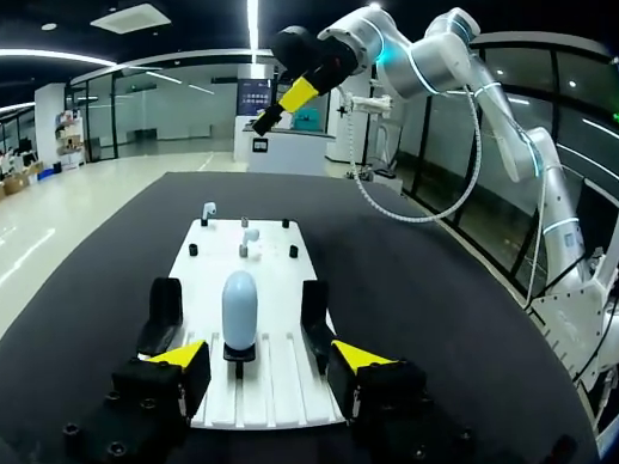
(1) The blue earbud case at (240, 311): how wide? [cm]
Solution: 2.2 centimeters
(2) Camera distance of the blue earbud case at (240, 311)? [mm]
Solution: 149 millimeters
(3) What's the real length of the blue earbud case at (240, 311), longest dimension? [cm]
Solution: 5.2 centimeters
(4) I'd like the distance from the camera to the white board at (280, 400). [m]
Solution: 0.144 meters
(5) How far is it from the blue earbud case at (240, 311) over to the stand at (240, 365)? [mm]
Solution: 46 millimeters
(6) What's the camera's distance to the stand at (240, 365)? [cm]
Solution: 16.3 centimeters
